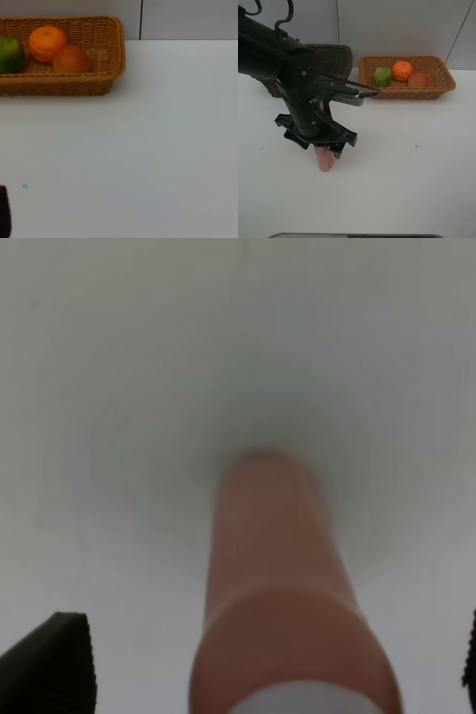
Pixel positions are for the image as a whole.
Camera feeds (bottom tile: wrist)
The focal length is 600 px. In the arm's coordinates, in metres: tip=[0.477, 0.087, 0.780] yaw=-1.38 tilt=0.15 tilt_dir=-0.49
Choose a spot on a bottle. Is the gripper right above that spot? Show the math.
Bottle: at (286, 604)
Where the gripper would land: (261, 537)
Offset right in the picture: about -0.003 m
Offset up in the picture: about 0.021 m (measured in the arm's xy plane; from this camera angle, the point appears below the landing spot)
Picture right, in the arm's axes = (cos(yaw), sin(yaw)) = (cos(-1.38), sin(-1.38)) = (0.190, -0.982)
Picture up, in the arm's axes = (-sin(yaw), cos(yaw)) = (0.982, 0.190)
Move = offset right * picture right + offset up * picture up = -0.003 * (0.190, -0.982) + 0.021 * (0.982, 0.190) = (0.020, 0.007) m
Goal = tip + move = (0.477, 0.087) + (0.020, 0.007) = (0.497, 0.094) m
Length of the move = sqrt(0.020^2 + 0.007^2) = 0.021 m
Lined up (within 0.02 m)? 0.021 >= 0.02, so no
